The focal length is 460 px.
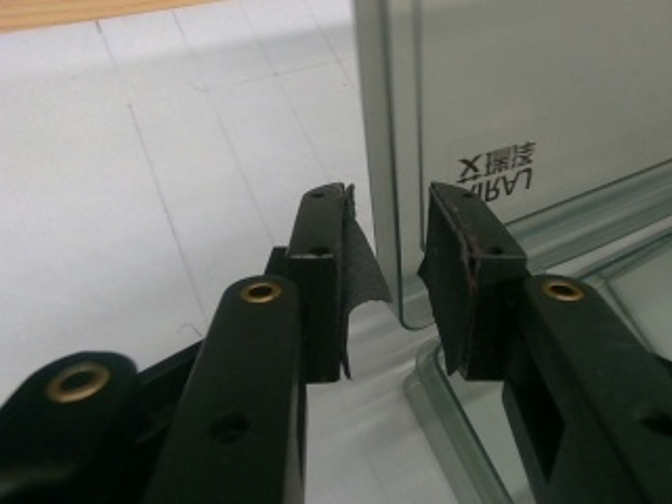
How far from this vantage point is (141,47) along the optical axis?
0.199 meters

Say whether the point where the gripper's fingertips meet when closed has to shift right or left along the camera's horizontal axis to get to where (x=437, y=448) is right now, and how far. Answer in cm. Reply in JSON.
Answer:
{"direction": "right", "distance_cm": 2.1}

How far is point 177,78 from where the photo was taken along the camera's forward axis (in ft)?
0.637

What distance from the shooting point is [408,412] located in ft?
0.479

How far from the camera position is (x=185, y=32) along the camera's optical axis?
0.676 ft

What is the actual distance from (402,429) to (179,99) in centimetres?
15.3

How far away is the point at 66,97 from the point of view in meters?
0.184

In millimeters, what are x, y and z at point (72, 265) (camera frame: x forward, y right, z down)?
(155, -87, 5)

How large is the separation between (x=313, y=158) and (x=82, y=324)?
0.328 feet

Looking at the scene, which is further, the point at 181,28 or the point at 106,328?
the point at 181,28

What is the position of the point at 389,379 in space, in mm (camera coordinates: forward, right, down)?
(150, 18, 42)

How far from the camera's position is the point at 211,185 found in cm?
17.4

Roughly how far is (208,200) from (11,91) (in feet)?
0.294

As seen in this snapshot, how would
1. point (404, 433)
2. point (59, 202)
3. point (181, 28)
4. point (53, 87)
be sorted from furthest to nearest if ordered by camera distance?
point (181, 28)
point (53, 87)
point (59, 202)
point (404, 433)

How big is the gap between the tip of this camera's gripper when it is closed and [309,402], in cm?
6.7

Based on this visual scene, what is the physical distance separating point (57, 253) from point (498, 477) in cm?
16.0

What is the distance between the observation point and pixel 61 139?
6.91 inches

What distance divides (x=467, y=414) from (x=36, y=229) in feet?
0.513

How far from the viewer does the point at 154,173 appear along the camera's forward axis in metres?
0.174

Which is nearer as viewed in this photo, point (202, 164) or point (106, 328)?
point (106, 328)

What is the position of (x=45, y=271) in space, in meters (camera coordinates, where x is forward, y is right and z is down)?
(0.154, -0.094, 0.007)

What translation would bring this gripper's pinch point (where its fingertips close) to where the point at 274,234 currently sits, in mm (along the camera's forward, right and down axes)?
(61, -34, -2)

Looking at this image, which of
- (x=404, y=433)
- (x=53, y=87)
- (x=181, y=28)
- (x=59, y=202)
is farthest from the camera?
(x=181, y=28)

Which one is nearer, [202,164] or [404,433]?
[404,433]

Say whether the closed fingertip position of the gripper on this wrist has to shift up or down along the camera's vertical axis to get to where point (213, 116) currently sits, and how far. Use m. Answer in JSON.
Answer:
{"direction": "up", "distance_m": 0.050}

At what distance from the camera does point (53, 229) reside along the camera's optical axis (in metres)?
0.160

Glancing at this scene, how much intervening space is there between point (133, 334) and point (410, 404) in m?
0.091
